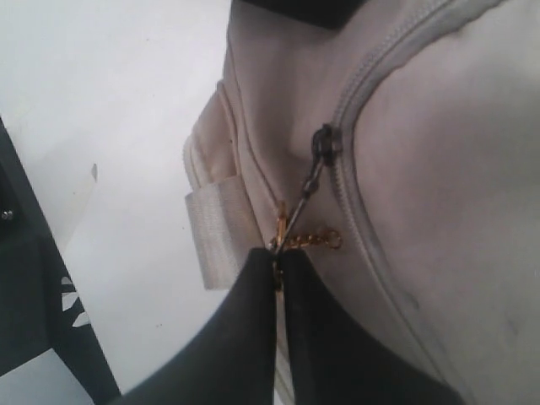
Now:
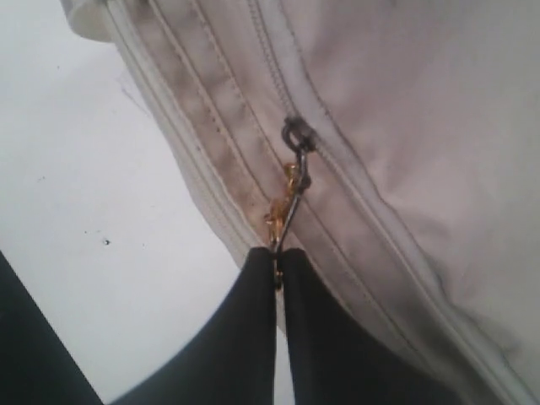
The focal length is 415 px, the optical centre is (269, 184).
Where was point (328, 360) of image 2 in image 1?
on the gripper
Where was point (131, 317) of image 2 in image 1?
out of view
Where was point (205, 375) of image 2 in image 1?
on the gripper
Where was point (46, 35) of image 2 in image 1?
[164, 210]
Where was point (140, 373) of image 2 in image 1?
out of view
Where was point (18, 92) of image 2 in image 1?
[136, 257]
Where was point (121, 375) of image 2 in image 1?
out of view
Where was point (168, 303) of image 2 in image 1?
out of view
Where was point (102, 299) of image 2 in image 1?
out of view
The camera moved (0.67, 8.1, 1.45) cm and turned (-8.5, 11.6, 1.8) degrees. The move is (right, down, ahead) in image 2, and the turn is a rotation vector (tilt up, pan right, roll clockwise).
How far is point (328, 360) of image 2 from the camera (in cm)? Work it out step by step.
In image 1: it moves with the camera, so can't triangulate
Depth ≈ 7.2 cm
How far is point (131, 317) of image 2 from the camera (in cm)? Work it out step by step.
In image 1: out of view, so can't triangulate
Depth ≈ 30.8 cm
